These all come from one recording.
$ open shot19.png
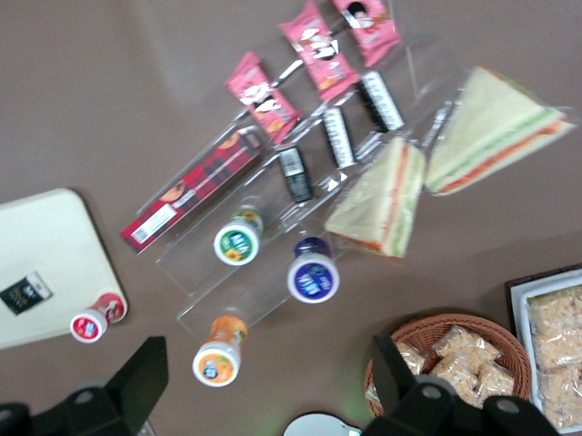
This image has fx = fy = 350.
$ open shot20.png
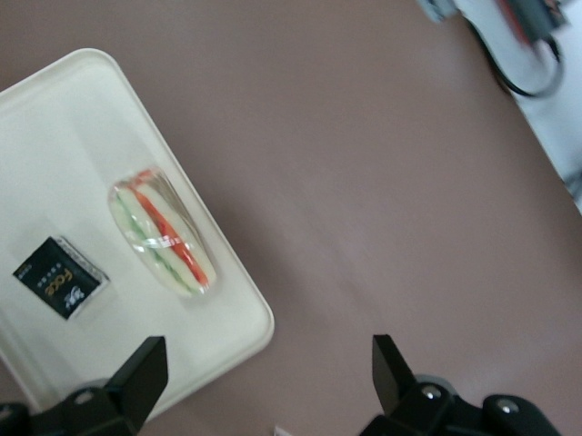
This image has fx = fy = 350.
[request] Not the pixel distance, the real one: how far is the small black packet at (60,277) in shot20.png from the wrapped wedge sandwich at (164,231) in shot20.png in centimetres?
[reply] Around 12.0 cm.
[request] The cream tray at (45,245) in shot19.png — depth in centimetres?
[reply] Its depth is about 64.0 cm.
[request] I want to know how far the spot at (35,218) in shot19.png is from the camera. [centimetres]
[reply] 62.7 cm or so.
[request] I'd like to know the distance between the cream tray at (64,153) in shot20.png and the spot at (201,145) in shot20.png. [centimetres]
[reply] I'd say 14.9 cm.
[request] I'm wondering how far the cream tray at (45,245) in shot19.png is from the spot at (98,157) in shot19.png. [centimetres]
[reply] Estimated: 20.2 cm.
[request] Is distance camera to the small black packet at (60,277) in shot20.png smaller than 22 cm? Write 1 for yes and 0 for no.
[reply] 0
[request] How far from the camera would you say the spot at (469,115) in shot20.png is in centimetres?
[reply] Roughly 41.9 cm from the viewpoint.
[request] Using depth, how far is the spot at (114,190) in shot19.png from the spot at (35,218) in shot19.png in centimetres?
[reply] It comes to 16.1 cm.
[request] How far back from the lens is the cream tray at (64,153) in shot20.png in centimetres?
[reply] Estimated at 38.1 cm.
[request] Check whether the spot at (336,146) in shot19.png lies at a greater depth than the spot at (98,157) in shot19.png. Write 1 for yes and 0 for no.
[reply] 0
